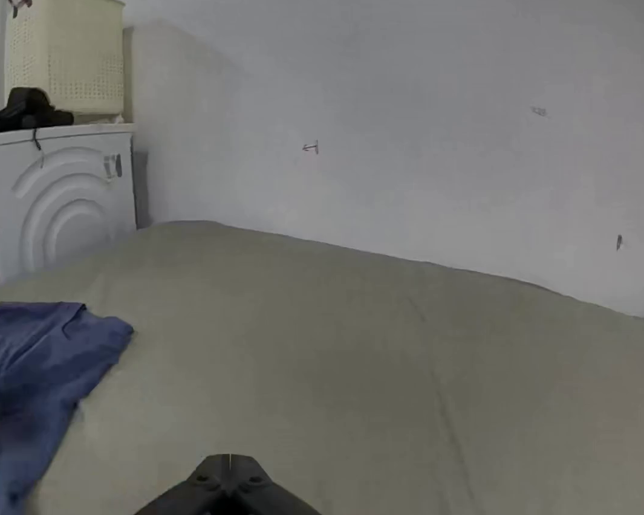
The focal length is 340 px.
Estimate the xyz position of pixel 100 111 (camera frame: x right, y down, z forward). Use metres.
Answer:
(-0.695, -0.520, 0.921)

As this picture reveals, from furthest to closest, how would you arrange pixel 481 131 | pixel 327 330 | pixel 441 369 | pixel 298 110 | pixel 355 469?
pixel 298 110
pixel 481 131
pixel 327 330
pixel 441 369
pixel 355 469

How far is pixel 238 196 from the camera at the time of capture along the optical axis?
1.10 meters

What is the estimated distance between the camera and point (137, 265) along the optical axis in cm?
65.6

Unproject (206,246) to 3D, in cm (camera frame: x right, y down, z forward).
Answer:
(-28.6, -3.2, 82.8)

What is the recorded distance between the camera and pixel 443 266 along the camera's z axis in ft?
2.95

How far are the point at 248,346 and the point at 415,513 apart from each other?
0.28 metres

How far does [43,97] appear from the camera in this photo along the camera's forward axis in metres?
0.66

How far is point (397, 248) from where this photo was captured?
100.9cm

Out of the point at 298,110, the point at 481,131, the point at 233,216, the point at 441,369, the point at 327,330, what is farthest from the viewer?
the point at 233,216

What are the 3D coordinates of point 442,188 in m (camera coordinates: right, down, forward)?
(0.341, -0.193, 0.933)

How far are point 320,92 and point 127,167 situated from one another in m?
0.67

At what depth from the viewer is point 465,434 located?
1.017 feet

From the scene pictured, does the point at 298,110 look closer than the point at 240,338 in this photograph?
No

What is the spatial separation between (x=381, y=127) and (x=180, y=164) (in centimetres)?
68.7

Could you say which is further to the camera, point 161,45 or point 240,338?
point 161,45

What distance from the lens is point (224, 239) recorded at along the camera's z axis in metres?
0.91

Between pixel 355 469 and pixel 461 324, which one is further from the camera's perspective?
pixel 461 324

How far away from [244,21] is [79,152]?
0.66 meters

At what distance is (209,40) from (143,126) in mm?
414

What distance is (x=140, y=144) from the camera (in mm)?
1144

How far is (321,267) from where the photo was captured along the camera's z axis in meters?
0.77

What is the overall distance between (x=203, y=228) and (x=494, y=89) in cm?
94.5
